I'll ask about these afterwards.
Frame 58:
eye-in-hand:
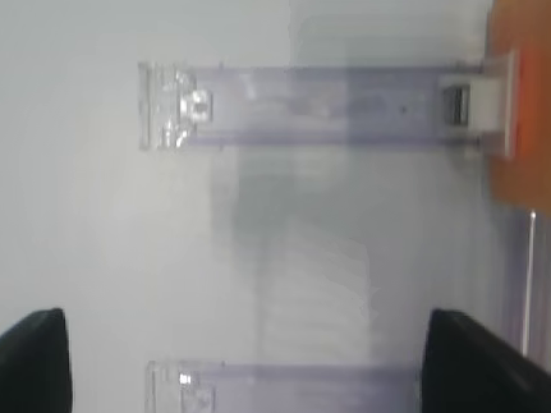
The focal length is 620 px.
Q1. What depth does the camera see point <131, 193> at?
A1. About 0.292 meters.

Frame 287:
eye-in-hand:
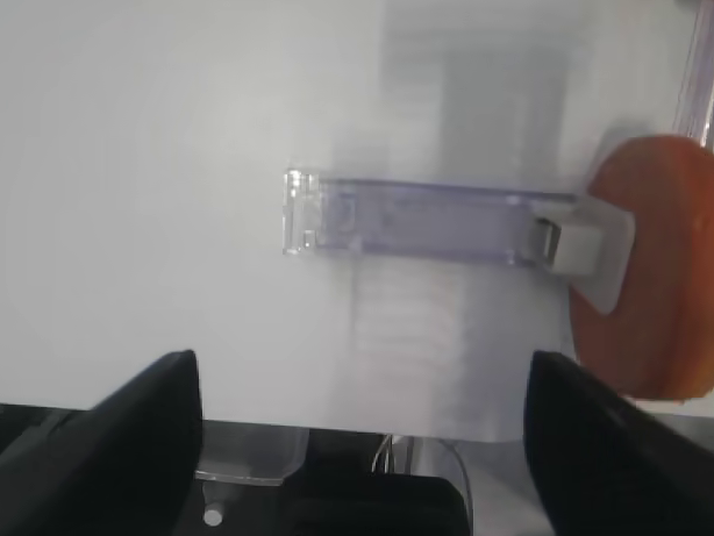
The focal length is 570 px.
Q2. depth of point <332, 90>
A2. About 0.244 meters.

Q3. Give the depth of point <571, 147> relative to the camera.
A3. About 0.249 meters.

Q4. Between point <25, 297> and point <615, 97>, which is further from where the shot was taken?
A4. Point <25, 297>.

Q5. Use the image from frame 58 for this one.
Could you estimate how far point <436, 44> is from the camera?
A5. About 0.282 meters.

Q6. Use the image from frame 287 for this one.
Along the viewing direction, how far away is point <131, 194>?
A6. About 0.262 meters.

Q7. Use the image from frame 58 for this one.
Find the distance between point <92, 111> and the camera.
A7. About 0.287 meters.

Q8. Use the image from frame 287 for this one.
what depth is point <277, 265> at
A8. About 0.269 meters.

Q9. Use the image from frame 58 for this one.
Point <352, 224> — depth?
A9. About 0.294 meters.

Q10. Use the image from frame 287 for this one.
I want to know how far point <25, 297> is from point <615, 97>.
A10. About 0.287 meters.

